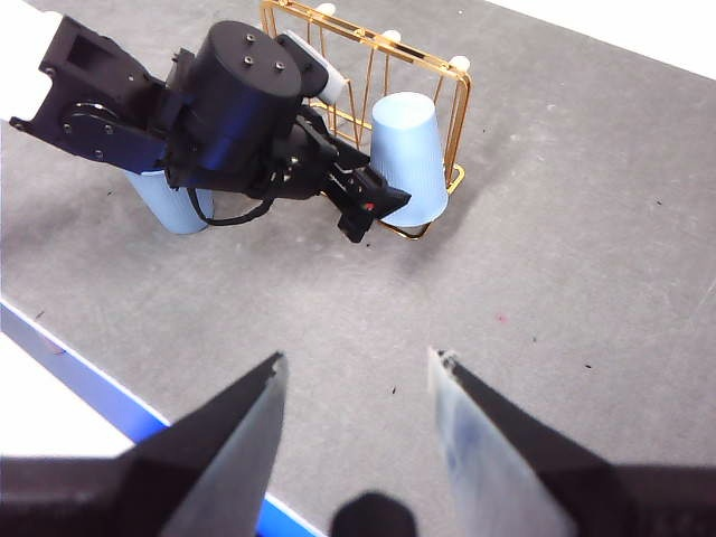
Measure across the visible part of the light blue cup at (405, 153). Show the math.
Physical span ≈ 12.8 cm
Opposite edges: (397, 93), (415, 225)
Span in the image = √((415 − 397)² + (225 − 93)²) = 133 px
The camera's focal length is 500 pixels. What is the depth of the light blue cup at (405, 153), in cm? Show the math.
Depth = focal length × physical span / span in the image = 500 × 12.8 / 133 = 48.1 cm
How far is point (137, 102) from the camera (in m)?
0.31
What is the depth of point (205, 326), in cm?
48.3
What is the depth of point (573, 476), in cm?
6.7
